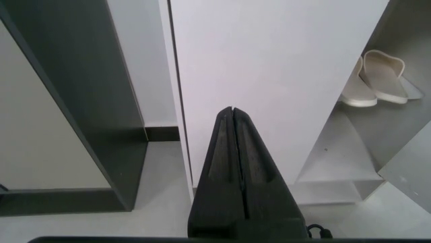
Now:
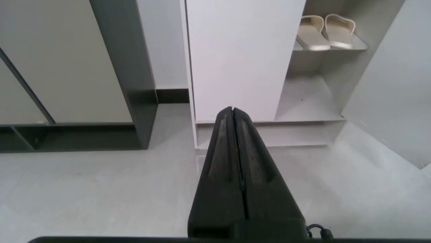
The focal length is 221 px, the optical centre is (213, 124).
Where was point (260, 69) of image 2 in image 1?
[283, 133]
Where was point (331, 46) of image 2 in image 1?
[378, 100]
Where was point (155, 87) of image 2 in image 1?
[144, 124]
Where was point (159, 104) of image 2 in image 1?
[149, 143]
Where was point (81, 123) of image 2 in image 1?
[45, 189]
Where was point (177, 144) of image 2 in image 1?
[171, 202]
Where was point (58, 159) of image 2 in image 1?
[18, 227]
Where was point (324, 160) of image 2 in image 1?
[353, 224]
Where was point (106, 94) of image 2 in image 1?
[72, 160]
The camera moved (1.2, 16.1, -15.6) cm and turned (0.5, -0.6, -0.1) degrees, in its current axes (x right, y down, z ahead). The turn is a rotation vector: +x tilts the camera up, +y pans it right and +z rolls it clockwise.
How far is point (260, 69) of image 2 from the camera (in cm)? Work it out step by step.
In image 1: (283, 133)
Lens distortion: small
Without the rotation = (283, 133) rotated by (-0.5, 0.6, 0.1) degrees = (286, 135)
Disparity in y = 135 - 69 = 66 px
Pixels from centre = 135 - 124 = 11 px
Depth = (focal length * move down - pixels from centre * move ahead) / disparity = (221 * 16.1 - 11 * (-15.6)) / 66 = (3558.1 - (-171.6)) / 66 = 3729.7 / 66 = 56.5 cm
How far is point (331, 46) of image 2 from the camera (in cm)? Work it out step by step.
In image 1: (378, 100)
Lens distortion: small
Without the rotation = (378, 100) rotated by (-0.5, 0.6, 0.1) degrees = (382, 102)
Disparity in y = 102 - 46 = 56 px
Pixels from centre = 102 - 124 = -22 px
Depth = (focal length * move down - pixels from centre * move ahead) / disparity = (221 * 16.1 - (-22) * (-15.6)) / 56 = (3558.1 - 343.2) / 56 = 3214.9 / 56 = 57.4 cm
